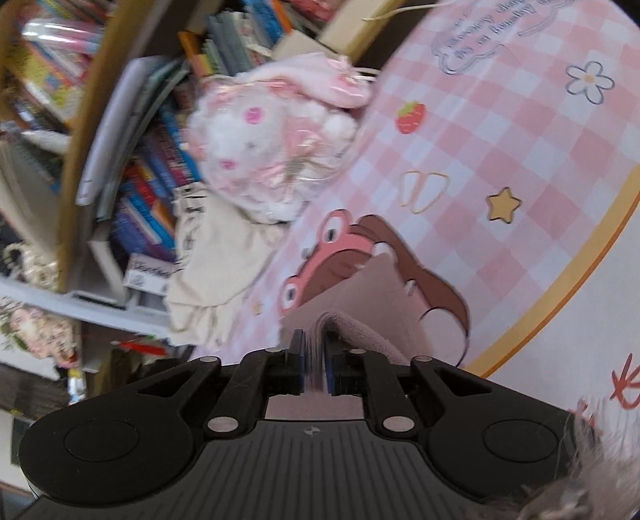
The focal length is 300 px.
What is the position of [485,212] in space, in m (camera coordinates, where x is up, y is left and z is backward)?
(0.037, -0.116, -0.173)

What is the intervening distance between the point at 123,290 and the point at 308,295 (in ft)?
1.358

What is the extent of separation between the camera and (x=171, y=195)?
1.479 feet

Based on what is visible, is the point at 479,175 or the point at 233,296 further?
the point at 233,296

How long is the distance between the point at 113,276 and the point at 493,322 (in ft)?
1.933

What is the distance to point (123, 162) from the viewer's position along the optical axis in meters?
0.354

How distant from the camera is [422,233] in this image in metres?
0.215

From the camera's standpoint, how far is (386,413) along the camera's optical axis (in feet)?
0.200

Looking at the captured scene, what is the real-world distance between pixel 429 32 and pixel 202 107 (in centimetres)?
27.1

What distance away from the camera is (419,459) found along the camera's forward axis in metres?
0.046

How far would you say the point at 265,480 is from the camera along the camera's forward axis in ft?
0.138

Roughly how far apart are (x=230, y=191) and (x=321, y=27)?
0.860 ft

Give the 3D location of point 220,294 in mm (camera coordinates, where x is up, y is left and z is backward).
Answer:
(-43, 142, -456)

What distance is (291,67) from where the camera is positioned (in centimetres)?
25.7

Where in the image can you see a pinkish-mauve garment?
(384, 296)

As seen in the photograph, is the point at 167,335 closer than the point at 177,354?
Yes

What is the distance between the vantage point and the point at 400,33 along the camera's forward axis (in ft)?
0.934

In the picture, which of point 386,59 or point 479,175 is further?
point 386,59
